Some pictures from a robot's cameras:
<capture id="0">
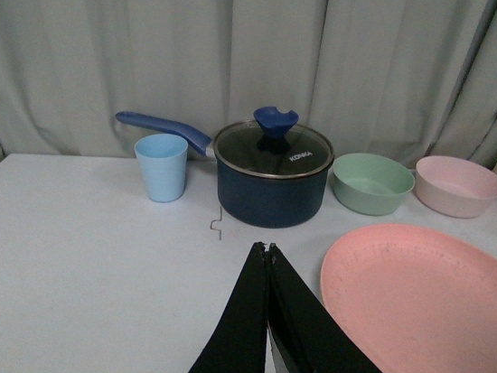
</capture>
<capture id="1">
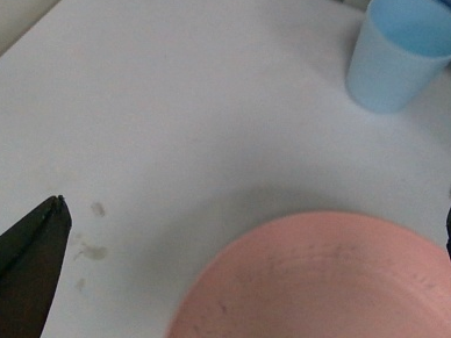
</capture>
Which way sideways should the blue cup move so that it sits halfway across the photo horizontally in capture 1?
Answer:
left
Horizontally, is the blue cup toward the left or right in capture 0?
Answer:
left
